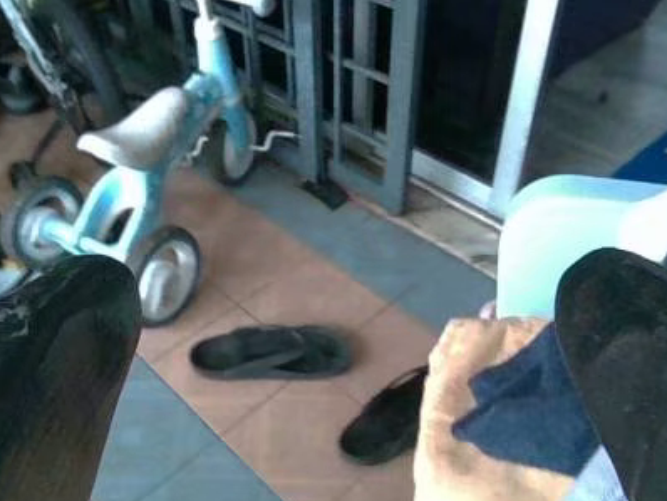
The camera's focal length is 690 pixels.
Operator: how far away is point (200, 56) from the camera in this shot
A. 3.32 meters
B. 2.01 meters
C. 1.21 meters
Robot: C
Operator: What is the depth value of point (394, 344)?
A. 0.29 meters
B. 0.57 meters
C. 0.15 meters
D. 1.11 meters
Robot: D
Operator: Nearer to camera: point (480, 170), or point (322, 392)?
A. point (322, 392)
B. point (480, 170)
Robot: A
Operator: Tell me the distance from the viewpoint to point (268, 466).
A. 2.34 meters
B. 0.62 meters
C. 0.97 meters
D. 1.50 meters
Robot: C
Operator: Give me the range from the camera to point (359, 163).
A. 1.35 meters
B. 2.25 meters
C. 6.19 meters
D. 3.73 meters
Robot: A
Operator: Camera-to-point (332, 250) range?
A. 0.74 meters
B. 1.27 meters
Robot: B
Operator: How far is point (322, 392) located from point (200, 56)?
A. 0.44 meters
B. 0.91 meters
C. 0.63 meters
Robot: C
